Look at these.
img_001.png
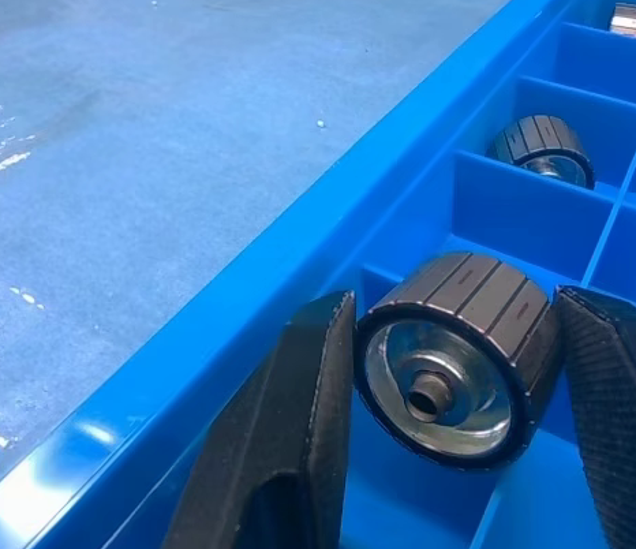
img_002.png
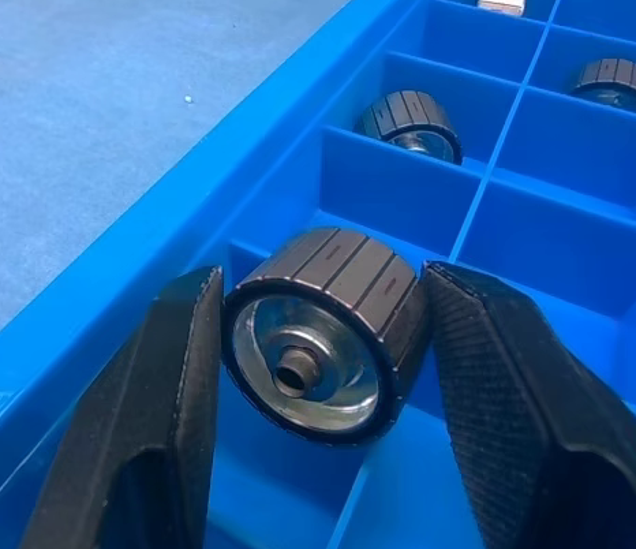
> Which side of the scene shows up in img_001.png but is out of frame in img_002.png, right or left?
left
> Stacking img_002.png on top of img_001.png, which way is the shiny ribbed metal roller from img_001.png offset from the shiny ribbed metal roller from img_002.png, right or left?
right
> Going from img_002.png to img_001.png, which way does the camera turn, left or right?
left
